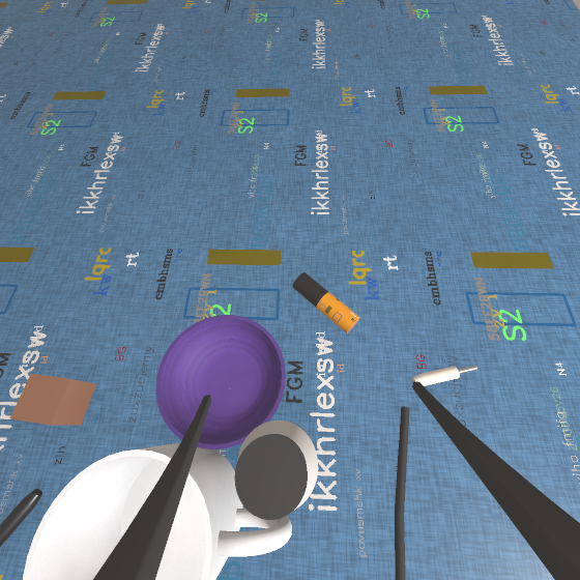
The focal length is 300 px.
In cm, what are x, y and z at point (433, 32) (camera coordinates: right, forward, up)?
(22.0, 45.5, 39.4)

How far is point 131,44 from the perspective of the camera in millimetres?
471

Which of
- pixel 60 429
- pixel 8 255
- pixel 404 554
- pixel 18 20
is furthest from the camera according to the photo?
pixel 18 20

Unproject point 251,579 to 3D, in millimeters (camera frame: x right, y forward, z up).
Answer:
(-26, 197, -192)

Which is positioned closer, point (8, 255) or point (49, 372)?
point (49, 372)

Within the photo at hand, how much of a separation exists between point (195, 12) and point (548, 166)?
58.6 cm

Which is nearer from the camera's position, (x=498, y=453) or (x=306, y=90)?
(x=498, y=453)

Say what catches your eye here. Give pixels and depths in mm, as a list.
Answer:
- block [53, 401]: 218 mm
- plug [442, 375]: 237 mm
- bowl [224, 373]: 249 mm
- battery [325, 302]: 258 mm
- bottle [276, 469]: 123 mm
- mug [119, 497]: 206 mm

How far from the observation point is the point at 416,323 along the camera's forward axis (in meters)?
0.27

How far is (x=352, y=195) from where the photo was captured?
1.079 ft

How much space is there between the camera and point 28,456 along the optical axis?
0.23 metres

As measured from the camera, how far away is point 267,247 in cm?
30.5

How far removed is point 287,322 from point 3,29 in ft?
2.35

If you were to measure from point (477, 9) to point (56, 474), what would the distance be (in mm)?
802

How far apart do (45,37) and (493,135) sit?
70.0 cm

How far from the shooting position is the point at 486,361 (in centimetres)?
25.0

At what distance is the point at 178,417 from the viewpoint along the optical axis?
220mm

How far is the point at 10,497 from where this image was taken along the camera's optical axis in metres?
0.22
